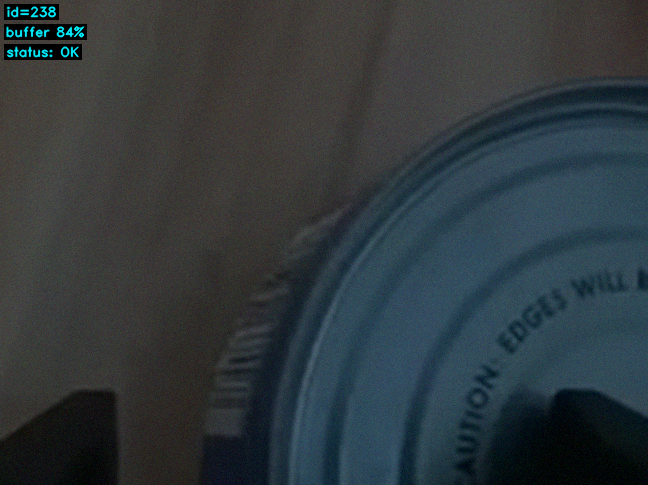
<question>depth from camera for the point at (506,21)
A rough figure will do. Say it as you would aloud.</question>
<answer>fifteen centimetres</answer>
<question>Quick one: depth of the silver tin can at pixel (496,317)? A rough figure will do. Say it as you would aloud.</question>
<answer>eleven centimetres</answer>
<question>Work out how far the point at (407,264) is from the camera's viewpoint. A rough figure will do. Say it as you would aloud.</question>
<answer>eleven centimetres</answer>
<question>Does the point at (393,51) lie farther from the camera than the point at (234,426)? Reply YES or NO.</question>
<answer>YES</answer>
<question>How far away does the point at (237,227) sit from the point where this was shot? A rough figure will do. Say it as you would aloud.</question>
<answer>thirteen centimetres</answer>
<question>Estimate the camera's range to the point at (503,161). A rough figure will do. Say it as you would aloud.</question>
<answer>eleven centimetres</answer>
